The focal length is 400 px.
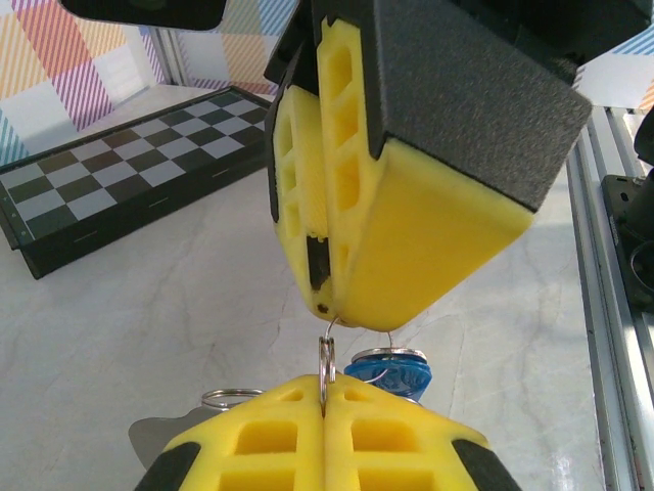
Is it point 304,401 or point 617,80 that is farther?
point 617,80

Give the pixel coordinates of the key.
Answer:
(392, 376)

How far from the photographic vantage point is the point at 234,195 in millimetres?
480

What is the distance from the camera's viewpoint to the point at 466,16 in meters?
0.073

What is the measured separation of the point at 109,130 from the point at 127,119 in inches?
5.98

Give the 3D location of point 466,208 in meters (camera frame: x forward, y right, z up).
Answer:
(0.070, 0.025, 0.007)

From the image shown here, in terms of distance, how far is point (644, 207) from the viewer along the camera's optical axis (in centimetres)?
36.3

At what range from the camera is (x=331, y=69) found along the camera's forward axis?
87 mm

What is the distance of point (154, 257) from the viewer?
0.407m

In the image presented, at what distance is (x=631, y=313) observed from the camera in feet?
1.073

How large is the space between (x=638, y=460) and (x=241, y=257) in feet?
1.113

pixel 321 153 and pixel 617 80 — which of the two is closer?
pixel 321 153

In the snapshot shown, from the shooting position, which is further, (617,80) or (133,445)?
(617,80)

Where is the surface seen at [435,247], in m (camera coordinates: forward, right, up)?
(0.074, 0.021, 0.000)

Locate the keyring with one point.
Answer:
[324,360]

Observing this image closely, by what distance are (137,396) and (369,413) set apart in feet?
0.912

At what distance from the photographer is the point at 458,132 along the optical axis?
69mm

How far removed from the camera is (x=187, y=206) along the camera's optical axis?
46.8 cm

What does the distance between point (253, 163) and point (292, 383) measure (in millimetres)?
447
